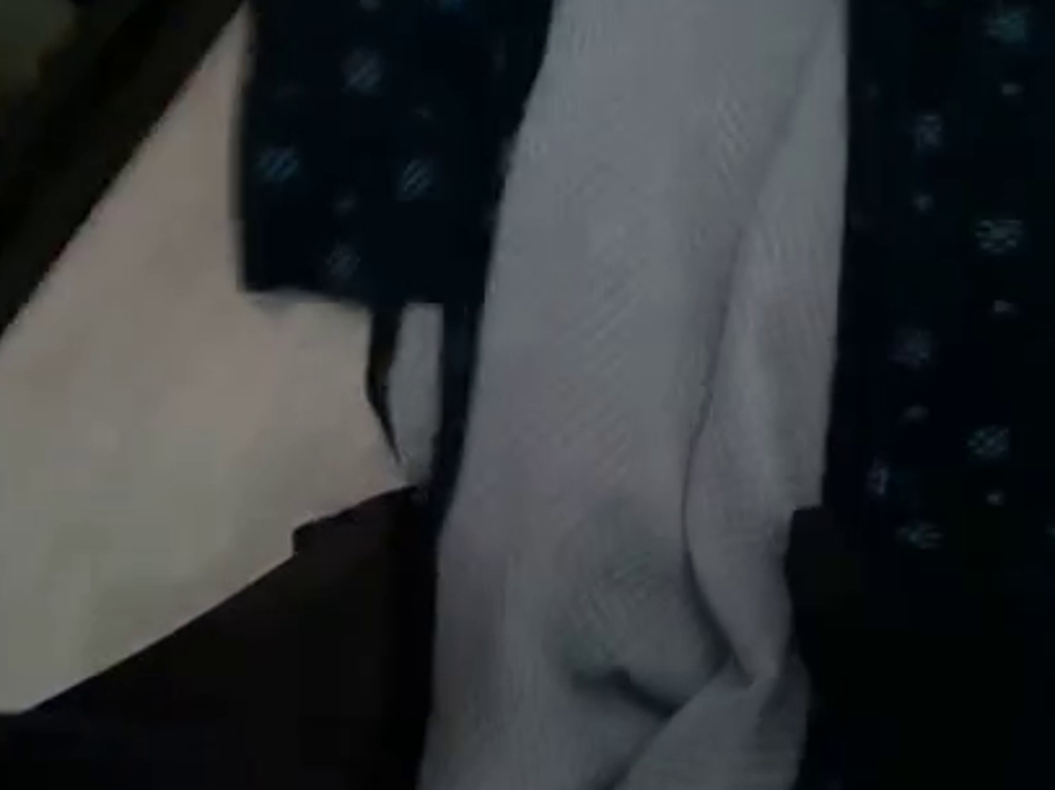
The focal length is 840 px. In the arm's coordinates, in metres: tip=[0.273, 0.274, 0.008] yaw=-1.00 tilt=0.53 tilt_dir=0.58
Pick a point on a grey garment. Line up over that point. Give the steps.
Grey garment: at (618, 718)
Where the gripper would land: (588, 542)
Gap right in the image ≈ 0.003 m
Gap up in the image ≈ -0.022 m
Image right, in the arm's axes = (cos(yaw), sin(yaw)) = (cos(-1.00), sin(-1.00)) = (0.540, -0.841)
Image up, in the arm's axes = (-sin(yaw), cos(yaw)) = (0.841, 0.540)
Move = gap right × image right + gap up × image up = 0.003 × (0.540, -0.841) + (-0.022) × (0.841, 0.540) = (-0.017, -0.014) m
Target = tip + move = (0.273, 0.274) + (-0.017, -0.014) = (0.256, 0.260) m
Distance to move = √((-0.017)² + (-0.014)²) = 0.022 m
Lined up before moving (within 0.02 m)? 0.022 ≥ 0.02, so no
